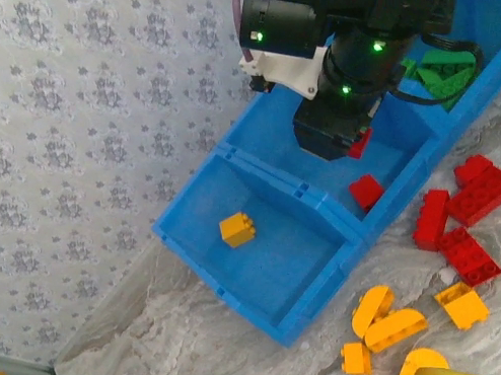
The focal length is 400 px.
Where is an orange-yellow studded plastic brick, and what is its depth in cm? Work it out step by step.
Pixel: (462, 303)
Edge pixels: (450, 288), (475, 321)
Span in pixels = sqrt((475 - 450)^2 + (321 - 288)^2) = 41 px
Actual span ≈ 4.0 cm
Distance = focal length * actual span / span in pixels = 400 * 4.0 / 41 = 39.0 cm
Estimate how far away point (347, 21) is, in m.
0.274
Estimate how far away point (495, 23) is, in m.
0.453
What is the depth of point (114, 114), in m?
0.603
